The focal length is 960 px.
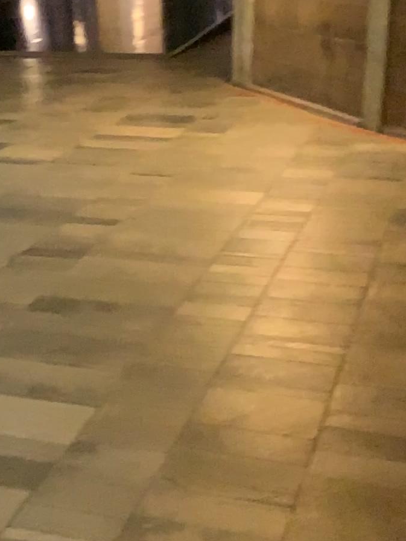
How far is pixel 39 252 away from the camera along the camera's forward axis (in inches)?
176

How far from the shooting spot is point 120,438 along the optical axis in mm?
2919

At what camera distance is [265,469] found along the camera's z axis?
2.77 metres

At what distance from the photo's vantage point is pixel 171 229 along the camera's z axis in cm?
475

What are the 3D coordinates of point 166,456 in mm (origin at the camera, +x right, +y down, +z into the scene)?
(-109, 551, 2827)

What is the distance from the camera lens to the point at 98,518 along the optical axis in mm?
2521

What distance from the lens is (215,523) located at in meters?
2.51

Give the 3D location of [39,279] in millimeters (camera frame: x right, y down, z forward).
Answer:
(-715, 39, 4158)

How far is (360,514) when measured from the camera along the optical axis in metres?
2.56

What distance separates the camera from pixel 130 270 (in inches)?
167

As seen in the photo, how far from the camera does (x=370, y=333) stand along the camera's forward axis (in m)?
3.64
